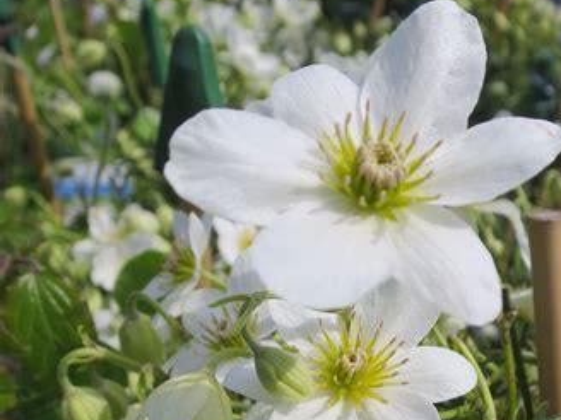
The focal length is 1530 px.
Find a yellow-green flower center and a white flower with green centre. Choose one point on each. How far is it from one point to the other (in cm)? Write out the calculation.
Yellow-green flower center: at (375, 164), depth ~ 28.6 cm
White flower with green centre: at (368, 171), depth ~ 28.5 cm
Gap across the image ~ 0.2 cm
Depth gap = 28.6 - 28.5 = 0.1 cm
Distance = sqrt(gap across the image**2 + depth gap**2) = sqrt(0.2**2 + 0.1**2) = 0.2 cm
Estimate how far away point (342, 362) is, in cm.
29.7
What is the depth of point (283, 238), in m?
0.27
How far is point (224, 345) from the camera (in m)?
0.32
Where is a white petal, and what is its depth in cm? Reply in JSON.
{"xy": [242, 164], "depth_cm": 27.9}
